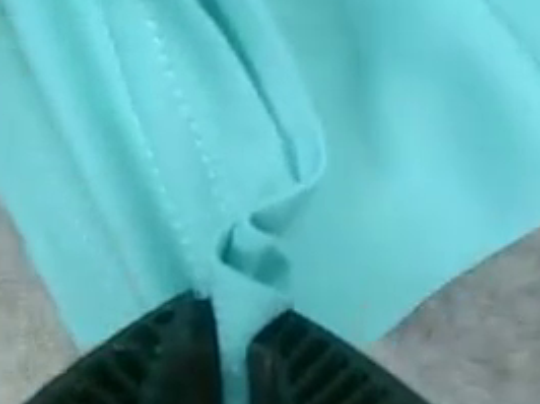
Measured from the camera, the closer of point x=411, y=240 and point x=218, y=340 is point x=218, y=340.
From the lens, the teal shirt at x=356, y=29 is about 6 in away.
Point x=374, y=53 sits 6 in from the camera.
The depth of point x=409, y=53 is 6 in.
